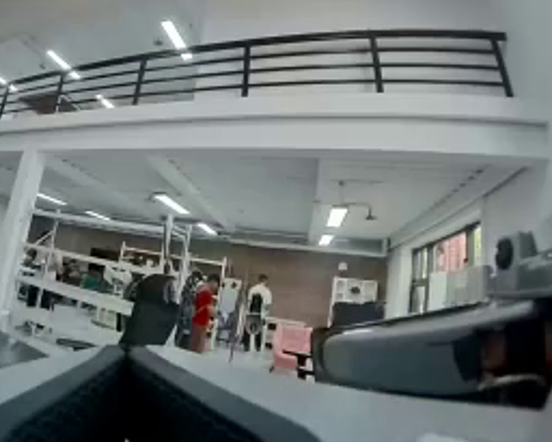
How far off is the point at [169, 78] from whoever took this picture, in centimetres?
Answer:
342.5
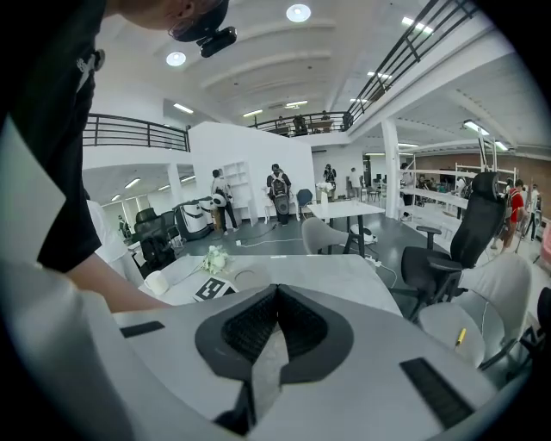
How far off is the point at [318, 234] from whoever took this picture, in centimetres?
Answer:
100.8
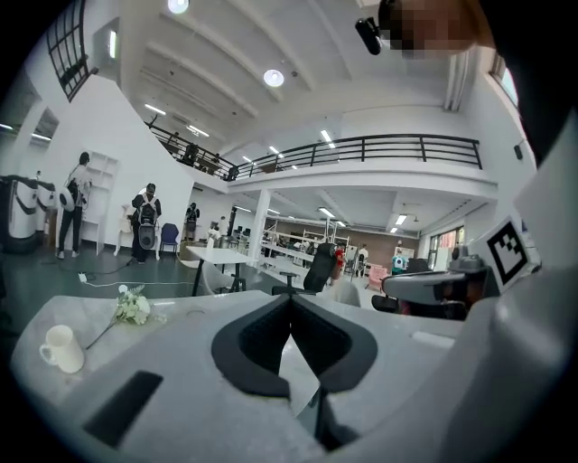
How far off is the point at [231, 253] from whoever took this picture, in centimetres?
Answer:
179.7
